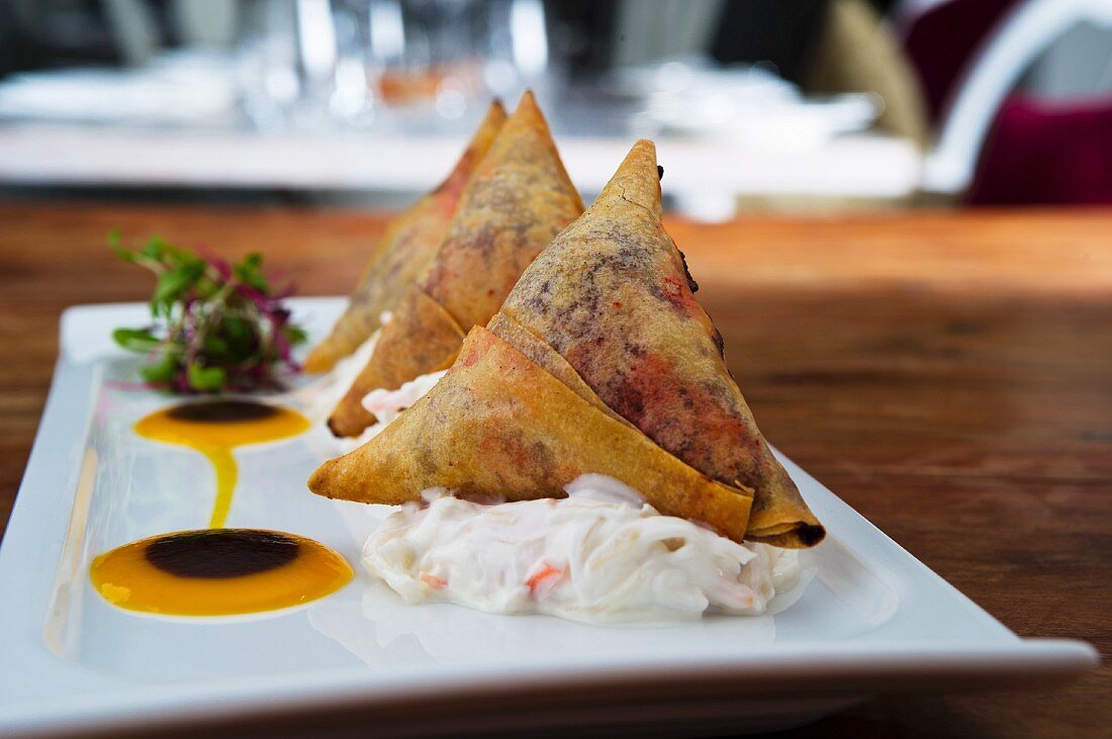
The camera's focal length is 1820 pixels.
Hey, which is nearer the camera, the triangular samosa seen at <520, 446> or the microgreen garnish seen at <209, 322>? Reply in plain English.
Answer:
Between the triangular samosa seen at <520, 446> and the microgreen garnish seen at <209, 322>, the one that comes first in depth is the triangular samosa.
Hey, which is nearer the camera, pixel <612, 560> or pixel <1088, 572>? Reply in plain English.
Answer:
Between pixel <612, 560> and pixel <1088, 572>, the one that comes first in depth is pixel <612, 560>.
Let me check the distance from the white creamy dressing seen at <573, 558> to the triangular samosa seen at <520, 446>. In centimeters, please. Reply in plain English.
Answer:
The triangular samosa seen at <520, 446> lies at a distance from the white creamy dressing seen at <573, 558> of about 2.8 centimeters.
distance the dark balsamic sauce drop seen at <220, 552> and the microgreen garnish seen at <209, 322>
In centimeters, please. Reply in plain English.
Answer:
Straight-line distance, the dark balsamic sauce drop seen at <220, 552> to the microgreen garnish seen at <209, 322>: 15.5 centimeters.
Does the gap between the lens and the dark balsamic sauce drop seen at <220, 552> exceed 56 centimeters? True or false?
Answer:
False
